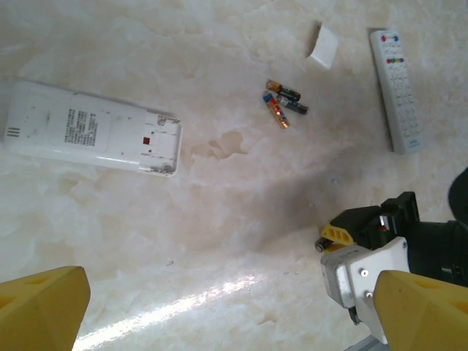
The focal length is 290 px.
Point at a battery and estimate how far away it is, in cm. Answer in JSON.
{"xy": [295, 106], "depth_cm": 33.0}
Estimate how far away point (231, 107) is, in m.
0.300
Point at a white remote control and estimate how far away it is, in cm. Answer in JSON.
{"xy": [405, 128], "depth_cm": 40.8}
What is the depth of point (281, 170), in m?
0.327
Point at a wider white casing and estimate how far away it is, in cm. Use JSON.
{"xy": [54, 123], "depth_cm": 20.9}
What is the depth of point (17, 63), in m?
0.214
